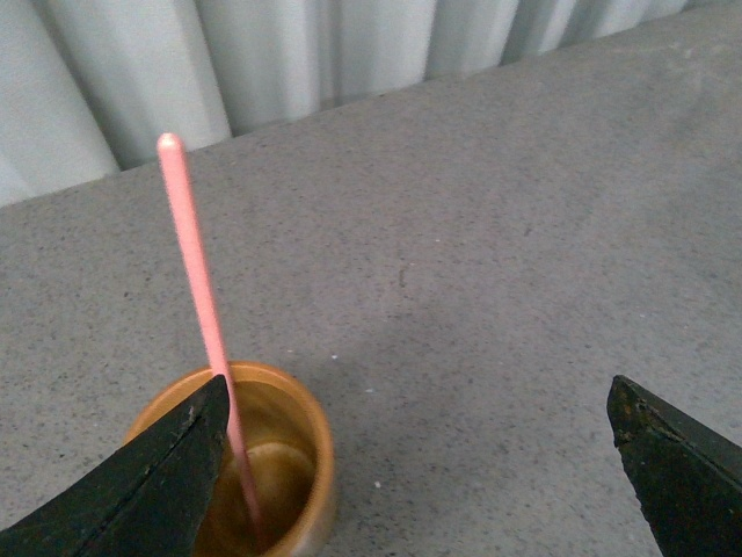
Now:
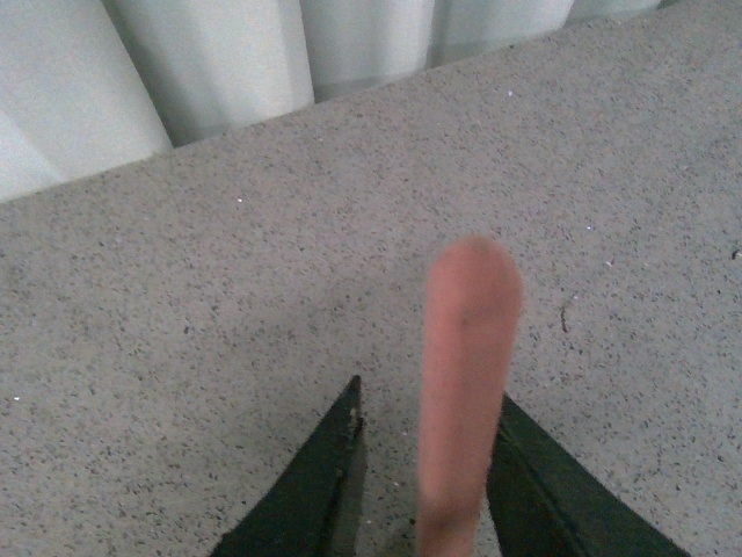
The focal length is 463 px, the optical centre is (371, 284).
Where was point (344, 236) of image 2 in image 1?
[246, 228]
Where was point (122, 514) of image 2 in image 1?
[74, 414]
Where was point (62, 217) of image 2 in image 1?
[32, 221]
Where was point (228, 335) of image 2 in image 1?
[157, 296]
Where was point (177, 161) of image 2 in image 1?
[123, 180]
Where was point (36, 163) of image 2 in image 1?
[13, 181]
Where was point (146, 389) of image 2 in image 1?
[95, 334]
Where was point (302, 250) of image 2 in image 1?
[214, 238]
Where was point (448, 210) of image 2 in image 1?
[324, 209]
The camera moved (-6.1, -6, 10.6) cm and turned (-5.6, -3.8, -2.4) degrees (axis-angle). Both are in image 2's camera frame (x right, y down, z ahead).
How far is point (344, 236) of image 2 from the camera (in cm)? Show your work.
Same point in image 1: (246, 228)
Lens distortion: small
With the camera's turn undone = (246, 228) rotated by (5.6, 3.8, 2.4) degrees = (280, 178)
Parallax in x = 280 - 344 = -64 px
Pixels from centre = 280 - 371 = -91 px
Depth = (focal length * move right - pixels from centre * move ahead) / parallax = (463 * (-6.1) - (-91) * 10.6) / (-64) = (-2824.3 - (-964.6)) / (-64) = -1859.7 / (-64) = 29.1 cm
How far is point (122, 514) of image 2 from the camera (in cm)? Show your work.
Same point in image 1: (74, 414)
Lens distortion: small
With the camera's turn undone = (74, 414) rotated by (5.6, 3.8, 2.4) degrees = (117, 351)
Parallax in y = 351 - 514 = -163 px
Pixels from centre = 351 - 284 = 67 px
Depth = (focal length * move down - pixels from centre * move ahead) / parallax = (463 * (-6) - 67 * 10.6) / (-163) = (-2778 - 710.2) / (-163) = -3488.2 / (-163) = 21.4 cm
